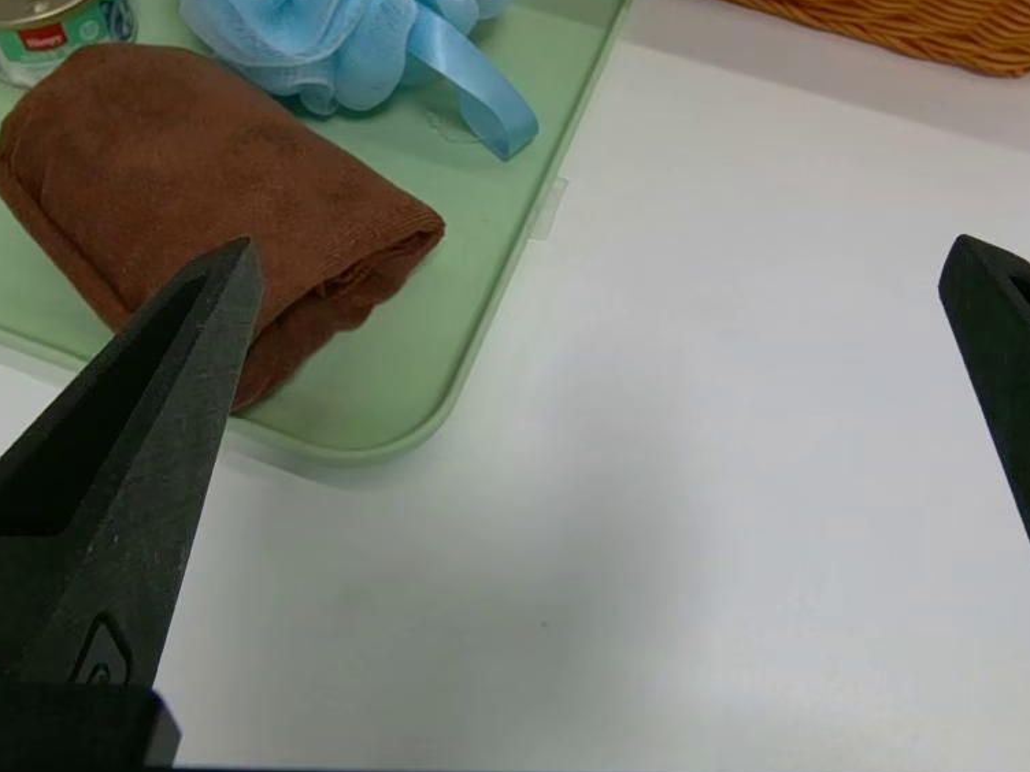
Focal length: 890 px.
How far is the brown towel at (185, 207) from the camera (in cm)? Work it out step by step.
Physical span ≈ 12.2 cm
Edge pixels: (25, 97), (355, 325)
Apparent span = √((355 - 25)² + (325 - 97)²) = 401 px
Distance = focal length × physical span / apparent span = 890 × 12.2 / 401 = 27.1 cm
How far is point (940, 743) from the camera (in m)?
0.239
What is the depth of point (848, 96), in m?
0.369
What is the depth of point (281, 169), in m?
0.261
